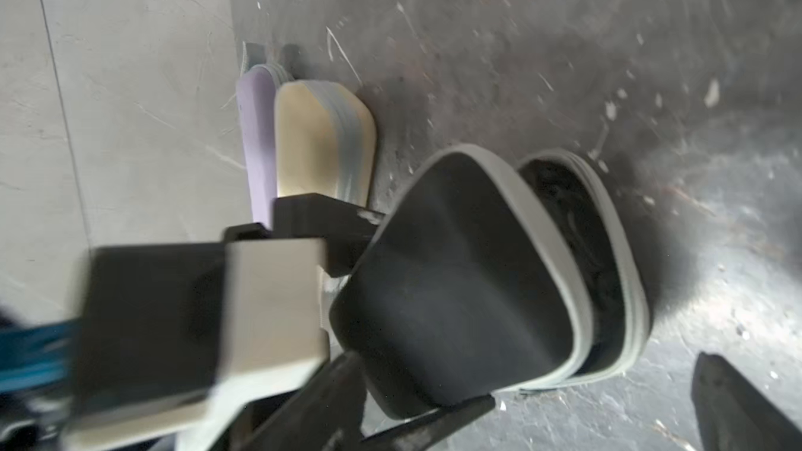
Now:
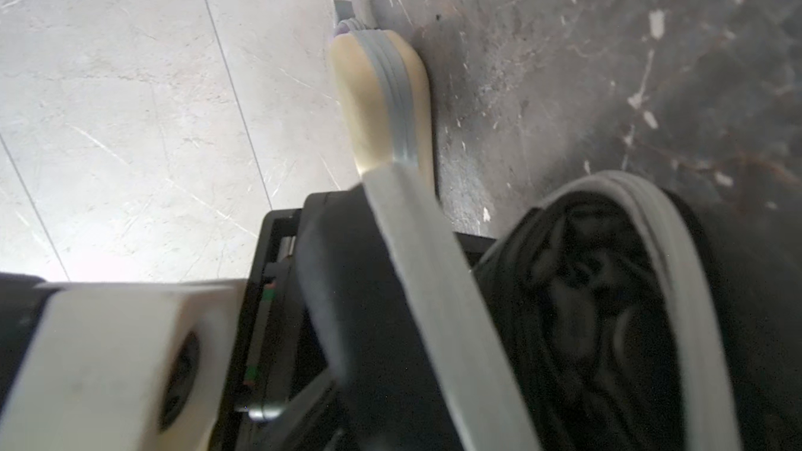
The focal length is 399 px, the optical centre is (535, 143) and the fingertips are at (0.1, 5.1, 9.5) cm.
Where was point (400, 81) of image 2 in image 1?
[354, 131]
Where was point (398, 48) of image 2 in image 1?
[352, 101]
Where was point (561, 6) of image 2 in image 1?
[540, 90]
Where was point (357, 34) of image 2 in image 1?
[310, 85]
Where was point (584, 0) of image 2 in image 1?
[559, 90]
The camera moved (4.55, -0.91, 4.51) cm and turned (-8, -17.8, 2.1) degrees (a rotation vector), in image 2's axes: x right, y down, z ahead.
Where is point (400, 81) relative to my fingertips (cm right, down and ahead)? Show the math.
Match in image 1: (354, 131)
Lens distortion: small
Without the rotation = (354, 131) rotated by (8, 17.8, -2.1) degrees = (486, 82)
Disparity in x = 486 - 400 = 86 px
Pixels from centre = 486 - 535 = -49 px
Depth = (focal length · move right - pixels from centre · move ahead) / disparity = (399 · 4.55 - (-49) · 4.51) / 86 = (1815.45 - (-220.99)) / 86 = 2036.44 / 86 = 23.7 cm
Right of the camera ≈ -8.0 cm
Down from the camera ≈ -3.5 cm
From the fingertips = (right, down, depth) - fingertips = (-8.0, -3.5, 23.7) - (0.1, 5.1, 9.5) = (-8.1, -8.6, 14.2) cm
If I closed now, would that point be between the fingertips? no
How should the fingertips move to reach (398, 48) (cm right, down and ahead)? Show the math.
Match in image 1: (352, 101)
Lens distortion: small
Without the rotation = (352, 101) rotated by (8, 17.8, -2.1) degrees = (483, 53)
Disparity in x = 483 - 398 = 85 px
Pixels from centre = 483 - 535 = -52 px
Depth = (focal length · move right - pixels from centre · move ahead) / disparity = (399 · 4.55 - (-52) · 4.51) / 85 = (1815.45 - (-234.52)) / 85 = 2049.97 / 85 = 24.1 cm
Right of the camera ≈ -8.3 cm
Down from the camera ≈ -5.4 cm
From the fingertips = (right, down, depth) - fingertips = (-8.3, -5.4, 24.1) - (0.1, 5.1, 9.5) = (-8.4, -10.5, 14.6) cm
If I closed now, would that point be between the fingertips? no
